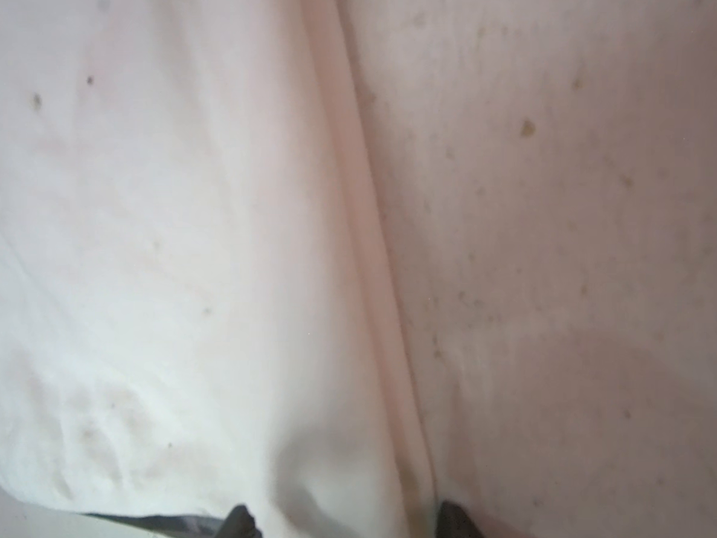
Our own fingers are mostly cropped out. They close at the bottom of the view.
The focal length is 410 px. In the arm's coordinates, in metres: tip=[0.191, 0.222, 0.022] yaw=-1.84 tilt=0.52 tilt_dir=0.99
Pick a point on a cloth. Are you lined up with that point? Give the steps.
Cloth: at (130, 249)
Where the gripper would land: (340, 527)
Gap right in the picture ≈ -0.049 m
Gap up in the picture ≈ 0.058 m
Picture right, in the arm's axes = (cos(yaw), sin(yaw)) = (cos(-1.84), sin(-1.84)) = (-0.266, -0.964)
Picture up, in the arm's axes = (-sin(yaw), cos(yaw)) = (0.964, -0.266)
Move = gap right * picture right + gap up * picture up = -0.049 * (-0.266, -0.964) + 0.058 * (0.964, -0.266) = (0.069, 0.032) m
Goal = tip + move = (0.191, 0.222) + (0.069, 0.032) = (0.260, 0.254) m
Distance to move = sqrt(0.069^2 + 0.032^2) = 0.076 m
Lined up (within 0.02 m)? 0.076 >= 0.02, so no
